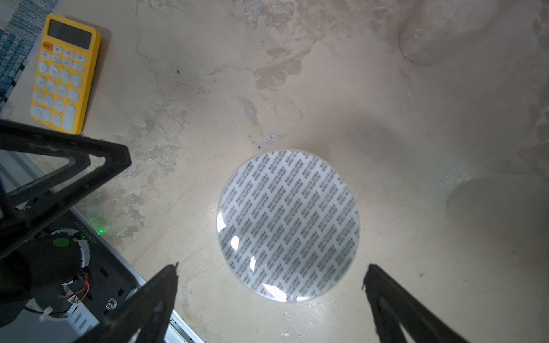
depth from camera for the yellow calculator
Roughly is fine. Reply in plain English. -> Looks like 264mm.
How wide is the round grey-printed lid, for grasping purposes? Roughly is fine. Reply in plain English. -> It's about 84mm across.
